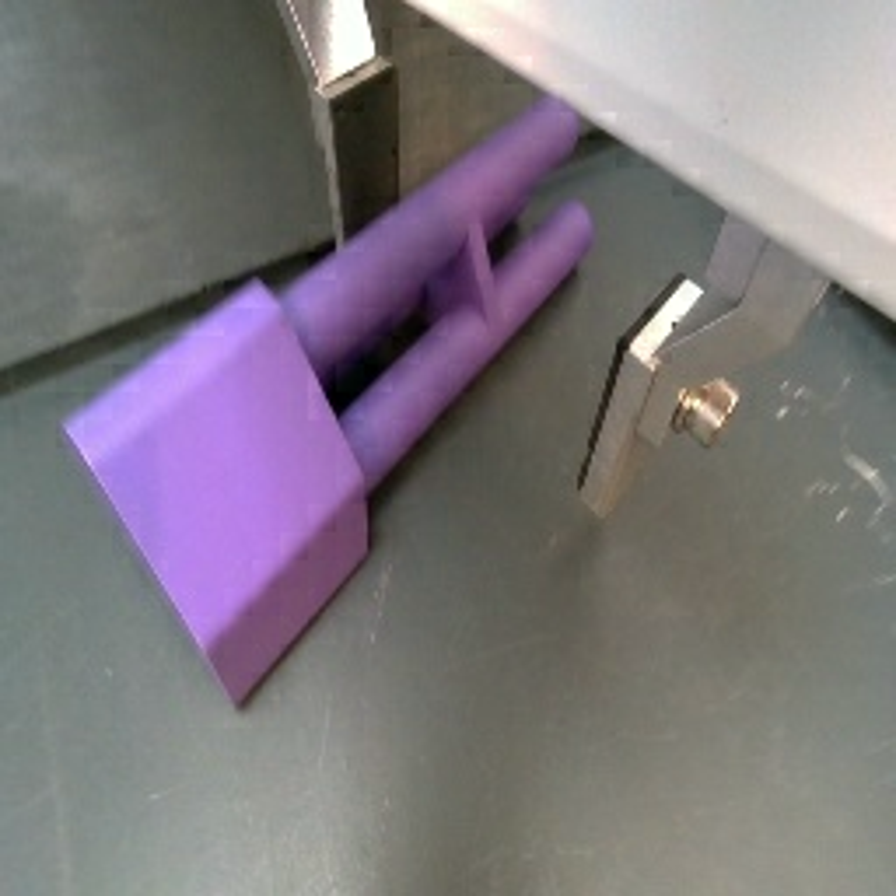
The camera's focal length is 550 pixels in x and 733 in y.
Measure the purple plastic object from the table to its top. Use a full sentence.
In this pose, the height of the purple plastic object is 2.0 inches.

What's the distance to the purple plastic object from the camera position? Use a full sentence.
From the viewpoint of this photo, the purple plastic object is 4.0 inches away.

